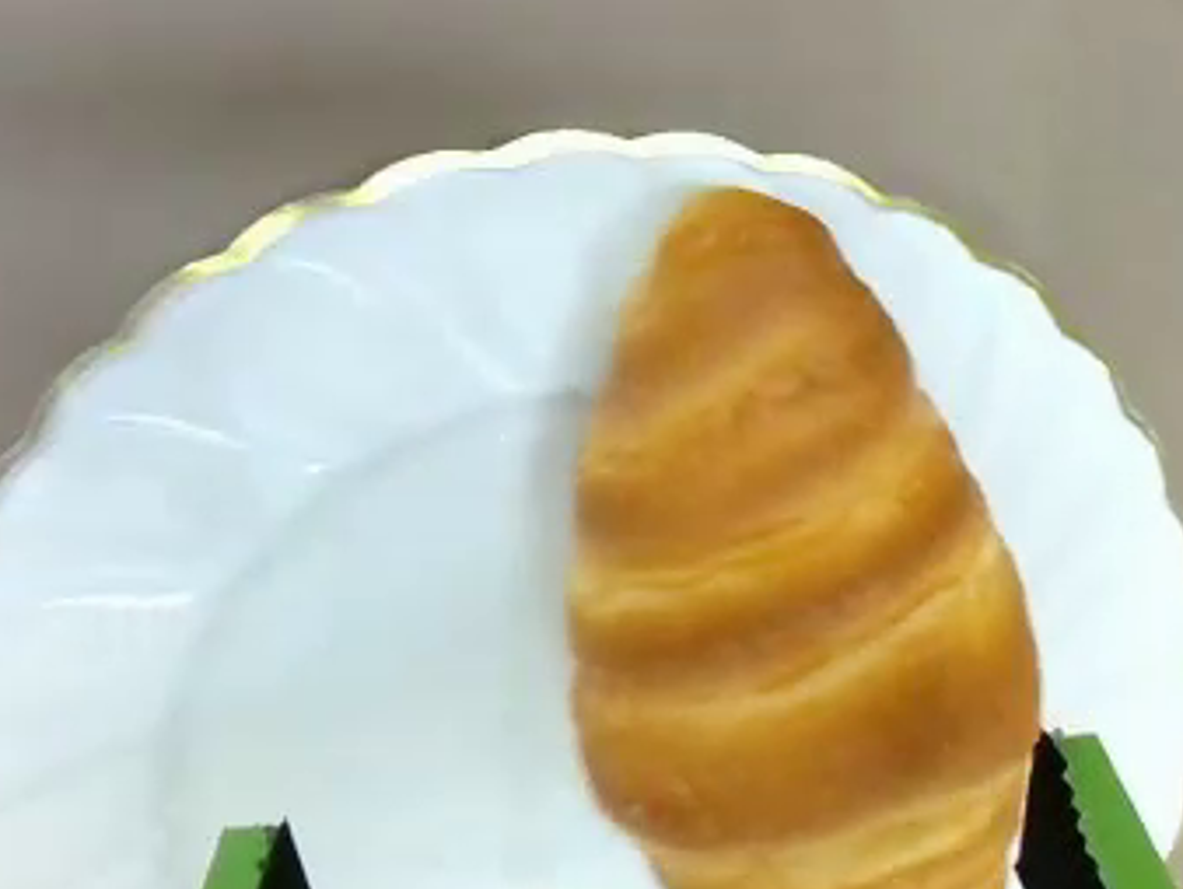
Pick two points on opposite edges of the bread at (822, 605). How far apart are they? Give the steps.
True size ≈ 6.6 cm
Opposite edges: (568, 605), (1027, 605)
Apparent size = 1027 - 568 = 459 px
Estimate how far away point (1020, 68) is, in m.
0.195
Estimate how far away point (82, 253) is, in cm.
18.0
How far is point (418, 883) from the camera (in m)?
0.205
